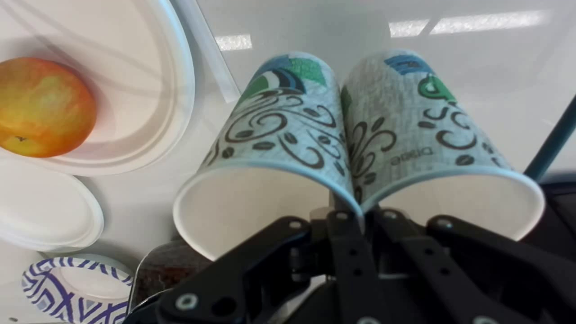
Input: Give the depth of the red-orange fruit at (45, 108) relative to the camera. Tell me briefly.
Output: Somewhere near 24 cm.
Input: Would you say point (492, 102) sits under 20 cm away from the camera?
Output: No.
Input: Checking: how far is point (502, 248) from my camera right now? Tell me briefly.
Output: Close to 10 cm.
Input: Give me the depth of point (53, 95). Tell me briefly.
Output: About 24 cm.
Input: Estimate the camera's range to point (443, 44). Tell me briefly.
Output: About 26 cm from the camera.
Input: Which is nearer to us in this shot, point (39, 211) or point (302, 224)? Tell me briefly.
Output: I'd say point (302, 224).
